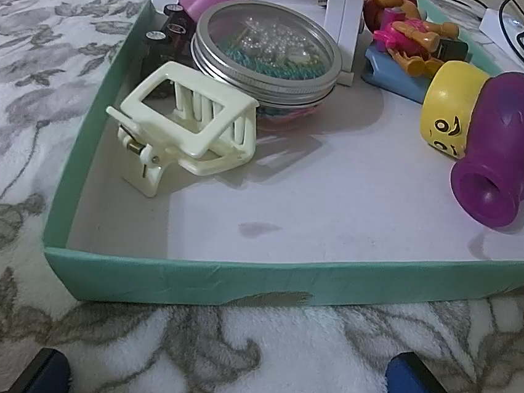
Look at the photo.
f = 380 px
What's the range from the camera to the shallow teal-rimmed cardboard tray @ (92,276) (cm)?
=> 10.5cm
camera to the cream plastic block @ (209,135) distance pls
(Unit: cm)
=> 13.0cm
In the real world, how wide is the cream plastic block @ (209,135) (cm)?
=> 5.2cm
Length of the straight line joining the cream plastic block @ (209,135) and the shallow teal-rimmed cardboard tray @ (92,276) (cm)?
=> 6.3cm
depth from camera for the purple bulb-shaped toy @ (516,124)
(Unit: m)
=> 0.109m
